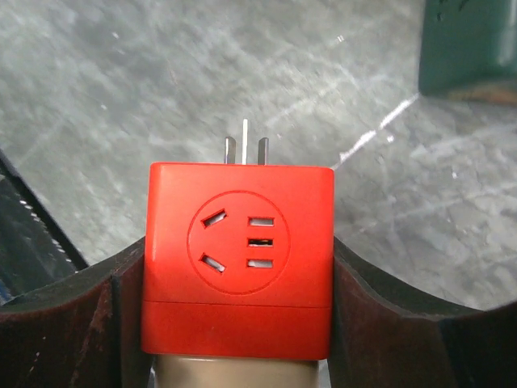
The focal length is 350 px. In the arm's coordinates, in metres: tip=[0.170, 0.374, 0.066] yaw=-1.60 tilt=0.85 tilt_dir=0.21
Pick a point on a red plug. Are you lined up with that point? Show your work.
Red plug: pixel (238, 283)
Spot straight below the gripper: (242, 236)
Error right in the picture ≈ 0.011 m
Error up in the picture ≈ -0.008 m
Picture right, in the arm's axes = (cos(yaw), sin(yaw)) = (cos(-1.60), sin(-1.60)) = (-0.029, -1.000)
Picture up, in the arm's axes = (-sin(yaw), cos(yaw)) = (1.000, -0.029)
Move = error right × picture right + error up × picture up = 0.011 × (-0.029, -1.000) + (-0.008) × (1.000, -0.029) = (-0.008, -0.011) m
Goal = tip + move = (0.170, 0.374) + (-0.008, -0.011) = (0.162, 0.363) m
Distance to move = √((-0.008)² + (-0.011)²) = 0.014 m
Lined up (within 0.02 m)? 0.014 < 0.02, so yes
